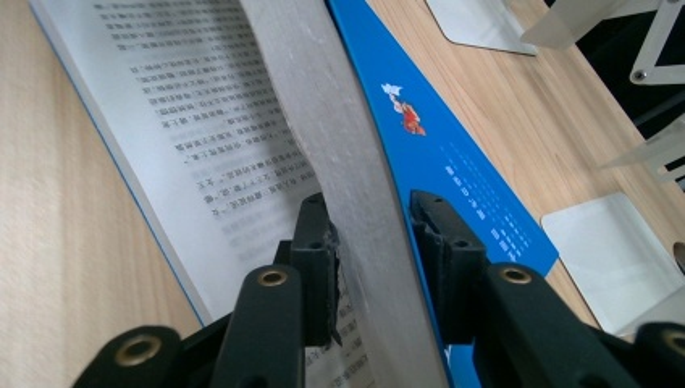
**How far back from the lens is point (170,102)? Roughly is fine. Tell me briefly.**
Depth: 0.17m.

**What's the as-the-crow-flies distance from the text page at pixel (184,105) to the blue cover at pixel (453,170)? Roughly is fine. Tell me briefly.**
~0.14m

**From the camera, how far is the blue cover at pixel (453,170)? Roughly is fine. Tell me briefly.**
0.18m.

**camera distance: point (370,212) less than point (147,256)? Yes or no?**
Yes.

**camera to the text page at pixel (184,105) distance pls
Roughly is fine. Tell me briefly.**
Looks like 0.17m.

**I'd like to know the distance between point (239,253) and point (170,102). Roughly is fine. Tell me briefly.**
Around 0.08m.

